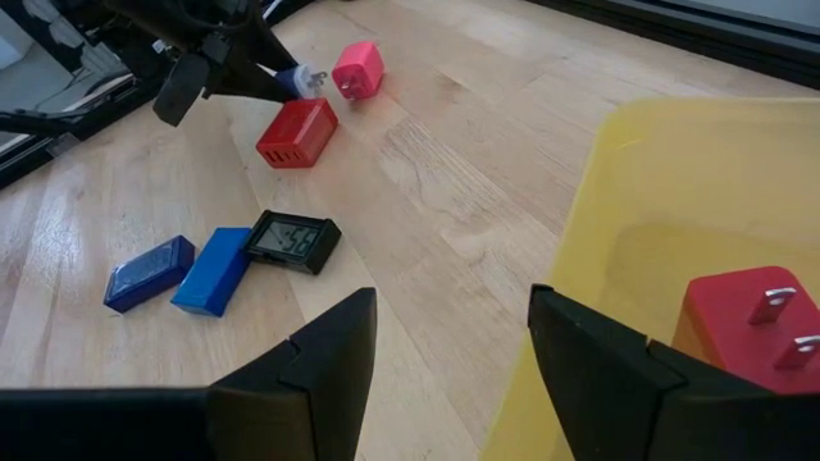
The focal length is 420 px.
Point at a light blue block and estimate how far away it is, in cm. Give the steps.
Position in the image: (214, 268)
Opposite edges: (193, 313), (239, 227)
Size in the image = √((239 − 193)² + (313 − 227)²) = 98 px
Actual size ≈ 6.4 cm
Depth = focal length × actual size ÷ size in the image = 420 × 6.4 ÷ 98 = 27.4 cm
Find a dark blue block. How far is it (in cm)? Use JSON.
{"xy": [151, 272], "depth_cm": 29.4}
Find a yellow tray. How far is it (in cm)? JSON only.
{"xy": [642, 192], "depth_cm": 19.3}
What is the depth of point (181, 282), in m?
0.301
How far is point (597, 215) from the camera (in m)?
0.176
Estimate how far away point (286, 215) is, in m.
0.285
